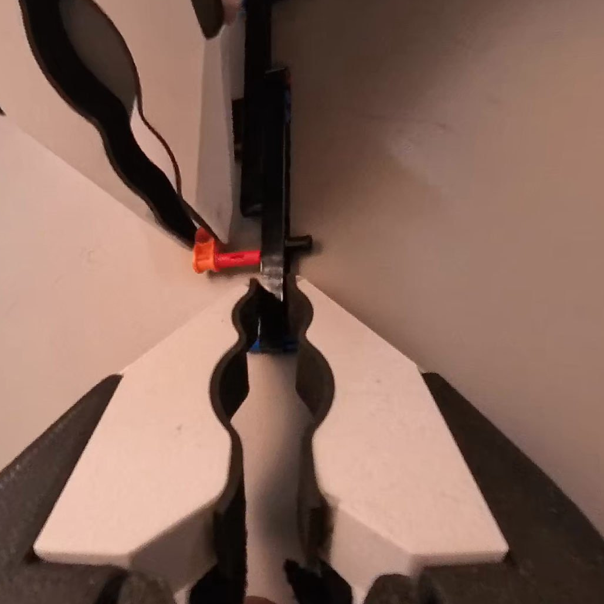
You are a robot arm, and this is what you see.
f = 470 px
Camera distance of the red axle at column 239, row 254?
~15.7 centimeters
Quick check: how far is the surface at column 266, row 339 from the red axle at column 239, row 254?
~3.1 centimeters
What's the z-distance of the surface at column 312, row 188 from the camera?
~16.5 centimeters
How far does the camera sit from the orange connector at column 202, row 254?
~16.1 centimeters
